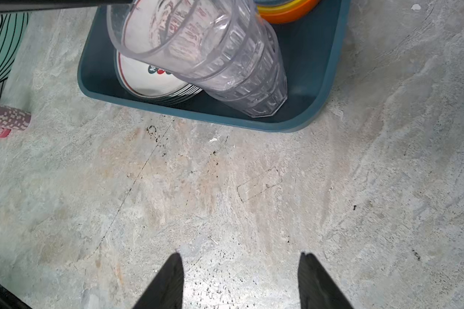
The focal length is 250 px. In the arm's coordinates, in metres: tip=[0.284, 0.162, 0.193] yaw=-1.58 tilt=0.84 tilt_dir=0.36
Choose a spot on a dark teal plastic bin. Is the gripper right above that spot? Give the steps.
Dark teal plastic bin: pixel (308, 68)
Going straight down, the gripper lands at: (305, 228)
Gap right in the image ≈ 0.020 m
Gap up in the image ≈ 0.168 m
Image right, in the arm's axes = (cos(yaw), sin(yaw)) = (cos(-1.58), sin(-1.58)) = (-0.009, -1.000)
Image up, in the arm's axes = (-sin(yaw), cos(yaw)) = (1.000, -0.009)
Move = gap right × image right + gap up × image up = 0.020 × (-0.009, -1.000) + 0.168 × (1.000, -0.009) = (0.168, -0.022) m
New position = tip + move = (0.284, 0.162) + (0.168, -0.022) = (0.452, 0.140) m
Distance to move = √(0.168² + (-0.022)²) = 0.169 m
Lined up (within 0.02 m)? 0.169 ≥ 0.02, so no
